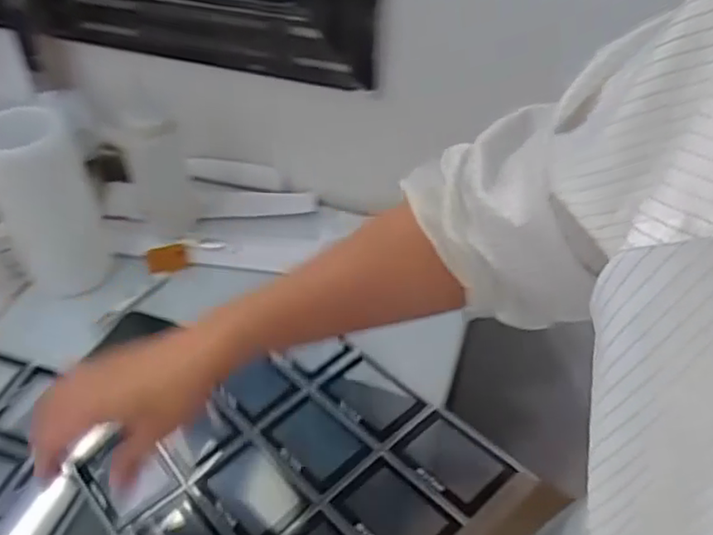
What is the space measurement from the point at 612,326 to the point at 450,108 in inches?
22.98

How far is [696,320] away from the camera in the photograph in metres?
0.200

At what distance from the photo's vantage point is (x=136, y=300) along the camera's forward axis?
710mm

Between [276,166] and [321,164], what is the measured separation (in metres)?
0.067

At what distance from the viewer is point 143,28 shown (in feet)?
2.503

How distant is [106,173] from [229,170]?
0.169 meters

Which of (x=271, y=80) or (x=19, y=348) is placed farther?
(x=271, y=80)

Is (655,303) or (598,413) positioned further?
(598,413)

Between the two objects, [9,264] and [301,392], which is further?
[9,264]

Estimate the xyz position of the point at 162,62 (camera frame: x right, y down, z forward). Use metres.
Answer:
(-0.250, -0.264, 0.790)

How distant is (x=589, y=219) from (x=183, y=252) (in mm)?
589

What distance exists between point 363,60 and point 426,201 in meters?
0.354

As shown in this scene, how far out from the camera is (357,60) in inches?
27.43

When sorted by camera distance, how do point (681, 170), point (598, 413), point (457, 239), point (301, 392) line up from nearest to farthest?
point (681, 170) → point (598, 413) → point (457, 239) → point (301, 392)

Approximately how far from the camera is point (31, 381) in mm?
616

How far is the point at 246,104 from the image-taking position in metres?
0.800

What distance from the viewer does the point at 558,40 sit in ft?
2.246

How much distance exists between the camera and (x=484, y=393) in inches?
38.83

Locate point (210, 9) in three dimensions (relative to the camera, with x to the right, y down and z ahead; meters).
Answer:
(-0.171, -0.302, 0.722)

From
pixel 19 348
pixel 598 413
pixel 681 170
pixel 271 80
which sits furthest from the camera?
pixel 271 80

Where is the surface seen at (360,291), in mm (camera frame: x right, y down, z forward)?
(2, 16, 418)

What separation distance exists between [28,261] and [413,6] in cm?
50.6

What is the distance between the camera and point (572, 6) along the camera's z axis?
2.083 ft
